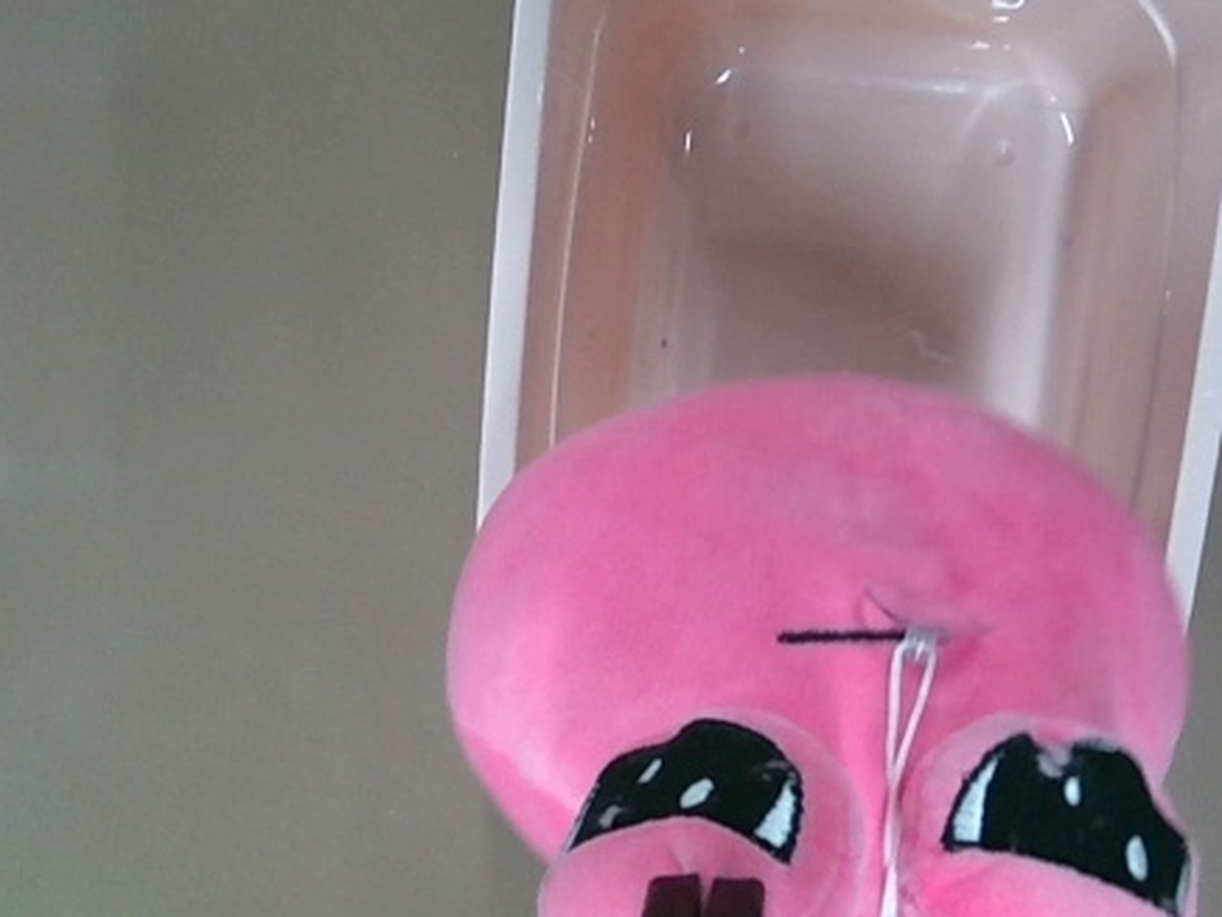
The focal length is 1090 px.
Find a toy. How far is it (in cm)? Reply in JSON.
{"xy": [822, 637], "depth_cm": 20.4}
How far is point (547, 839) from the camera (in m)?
0.208
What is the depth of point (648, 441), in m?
0.228
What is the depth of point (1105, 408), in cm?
45.2
